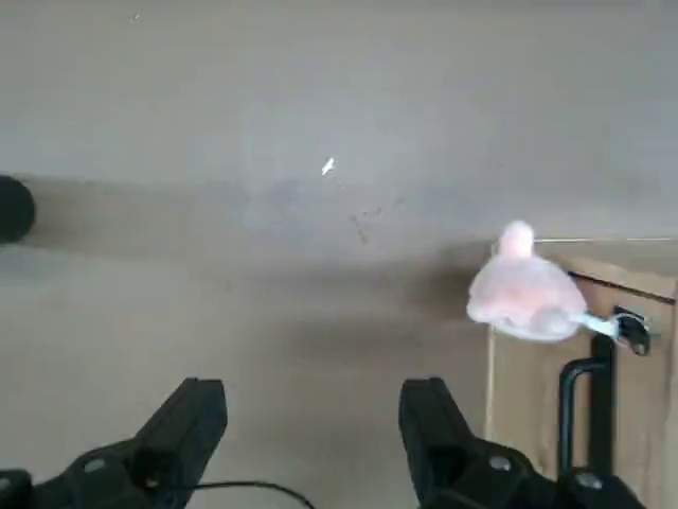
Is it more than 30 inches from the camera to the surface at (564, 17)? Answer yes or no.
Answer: no
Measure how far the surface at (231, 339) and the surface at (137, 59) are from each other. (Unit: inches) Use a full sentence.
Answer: The segment joining the surface at (231, 339) and the surface at (137, 59) has a length of 15.3 inches.
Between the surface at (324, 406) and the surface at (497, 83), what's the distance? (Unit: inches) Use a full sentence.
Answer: The distance of the surface at (324, 406) from the surface at (497, 83) is about 19.7 inches.
